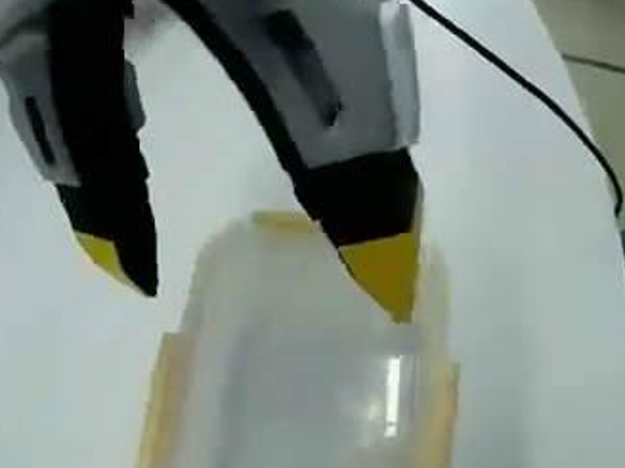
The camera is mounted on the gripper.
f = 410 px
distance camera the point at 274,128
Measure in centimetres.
About 7.9cm.

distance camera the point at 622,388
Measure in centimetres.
About 16.8cm.

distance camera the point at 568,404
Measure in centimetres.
About 17.2cm.

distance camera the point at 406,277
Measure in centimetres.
About 10.0cm.

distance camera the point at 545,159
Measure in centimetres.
About 26.5cm.

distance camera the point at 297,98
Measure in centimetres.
About 7.3cm.

